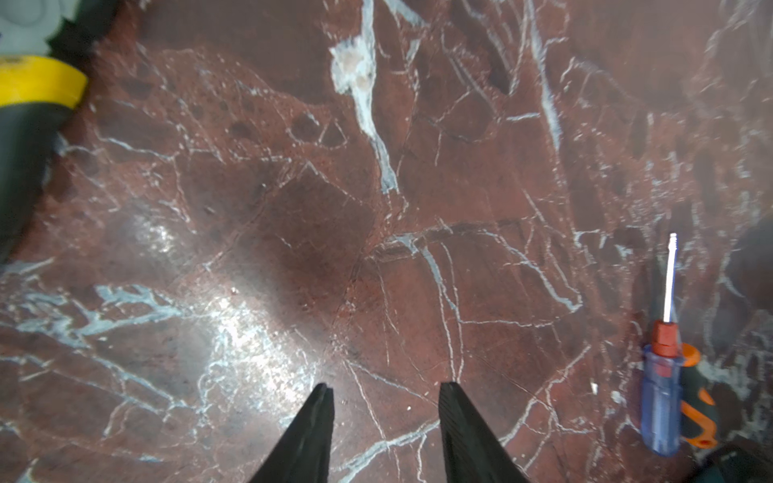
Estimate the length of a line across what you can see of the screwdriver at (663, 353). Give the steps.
Actual size ≈ 13.6 cm
Edges: (659, 454), (667, 264)
Size in pixels = sqrt((667 - 659)^2 + (454 - 264)^2) = 190 px
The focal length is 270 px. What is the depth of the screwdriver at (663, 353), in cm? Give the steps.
Depth = focal length * actual size / size in pixels = 270 * 13.6 / 190 = 19.3 cm
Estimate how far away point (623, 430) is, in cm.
21.1
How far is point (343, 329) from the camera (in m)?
0.139
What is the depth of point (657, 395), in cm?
19.6
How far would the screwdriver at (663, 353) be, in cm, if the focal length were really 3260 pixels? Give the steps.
Depth = focal length * actual size / size in pixels = 3260 * 13.6 / 190 = 233.3 cm
